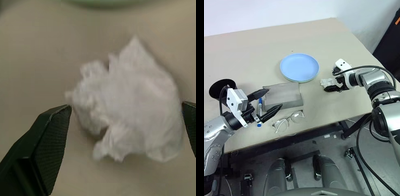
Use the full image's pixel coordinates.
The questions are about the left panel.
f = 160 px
**I'm wondering whether the crumpled white tissue at x=132, y=104 is less wide than 11 cm. Return a boolean.**
True

